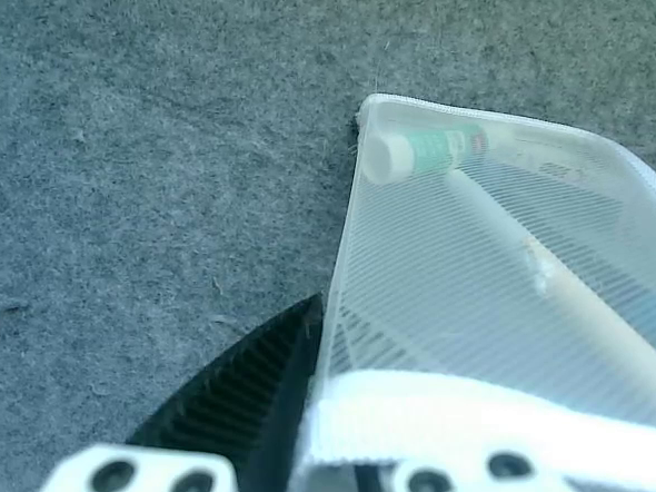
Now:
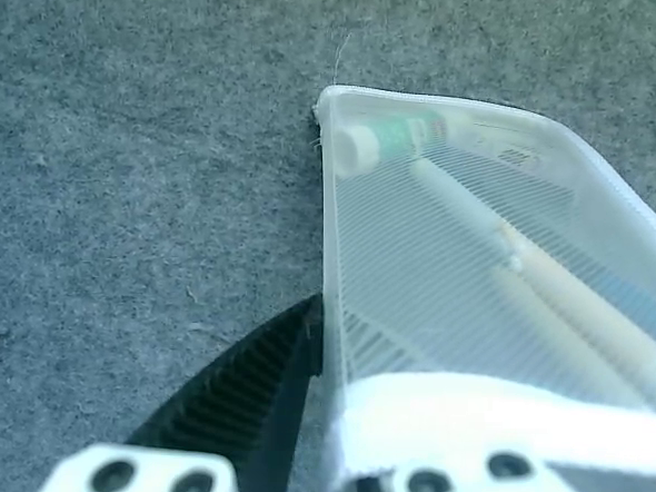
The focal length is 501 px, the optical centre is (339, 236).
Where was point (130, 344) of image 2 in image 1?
[150, 329]
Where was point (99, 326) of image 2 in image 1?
[121, 308]
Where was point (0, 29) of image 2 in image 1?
[53, 0]
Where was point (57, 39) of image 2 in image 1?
[109, 16]
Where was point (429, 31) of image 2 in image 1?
[481, 50]
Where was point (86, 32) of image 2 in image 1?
[139, 13]
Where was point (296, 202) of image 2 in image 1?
[332, 204]
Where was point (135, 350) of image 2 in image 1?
[154, 335]
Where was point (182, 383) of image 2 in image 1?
[194, 375]
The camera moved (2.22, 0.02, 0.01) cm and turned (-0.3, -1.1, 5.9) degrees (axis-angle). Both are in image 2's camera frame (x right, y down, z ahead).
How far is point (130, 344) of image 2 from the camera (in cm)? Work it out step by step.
Same point in image 1: (150, 329)
Lens distortion: small
Corrected for the turn = (150, 329) rotated by (0.3, 1.1, -5.9) degrees = (171, 344)
Parallax in x = 171 - 130 = 41 px
Pixels from centre = 171 - 339 = -168 px
Depth = (focal length * move right - pixels from centre * move ahead) / parallax = (501 * 2.22 - (-168) * 0.01) / 41 = (1112.22 - (-1.68)) / 41 = 1113.9 / 41 = 27.2 cm
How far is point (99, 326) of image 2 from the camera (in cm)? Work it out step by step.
Same point in image 1: (121, 308)
Lens distortion: small
Corrected for the turn = (121, 308) rotated by (0.3, 1.1, -5.9) degrees = (141, 326)
Parallax in x = 141 - 99 = 42 px
Pixels from centre = 141 - 339 = -198 px
Depth = (focal length * move right - pixels from centre * move ahead) / parallax = (501 * 2.22 - (-198) * 0.01) / 42 = (1112.22 - (-1.98)) / 42 = 1114.2 / 42 = 26.5 cm
